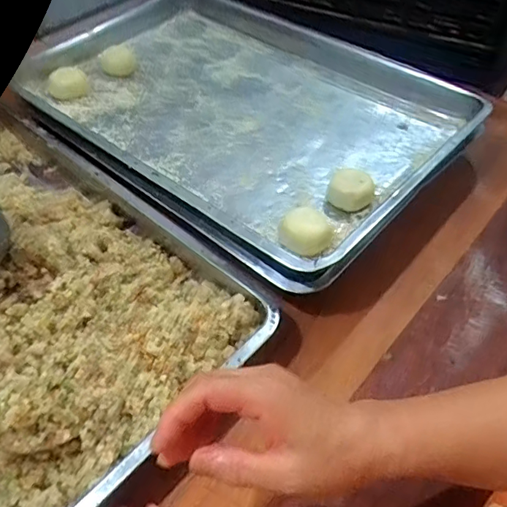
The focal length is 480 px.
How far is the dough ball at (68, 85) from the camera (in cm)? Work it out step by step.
Edges: (46, 84), (88, 84)
Actual span ≈ 6.3 cm
Span in pixels = 88 - 46 = 42 px
Depth = focal length × actual span / span in pixels = 480 × 6.3 / 42 = 72.0 cm
